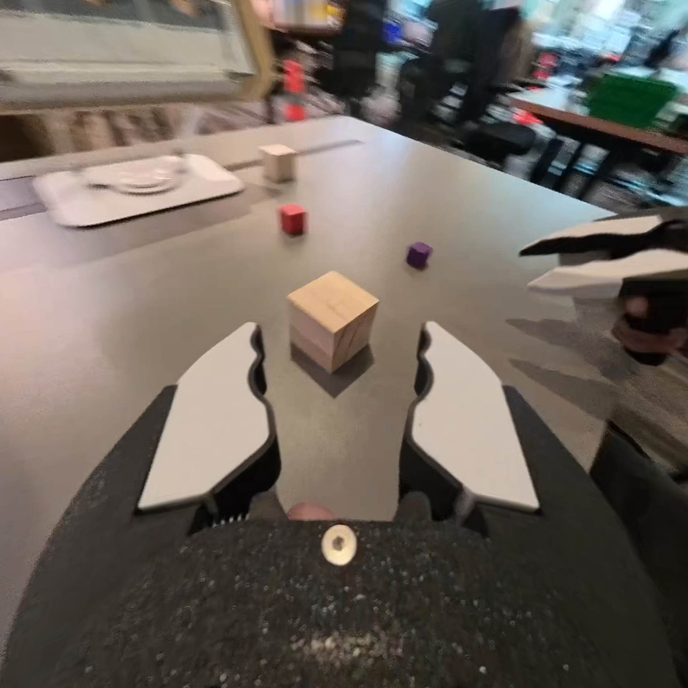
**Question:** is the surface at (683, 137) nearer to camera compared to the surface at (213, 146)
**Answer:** no

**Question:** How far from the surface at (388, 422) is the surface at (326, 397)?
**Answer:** 1.9 inches

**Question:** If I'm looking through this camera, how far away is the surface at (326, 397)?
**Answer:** 8.7 inches

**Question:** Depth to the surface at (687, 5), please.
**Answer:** 111.4 inches

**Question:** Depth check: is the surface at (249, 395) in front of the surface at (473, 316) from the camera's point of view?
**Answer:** yes

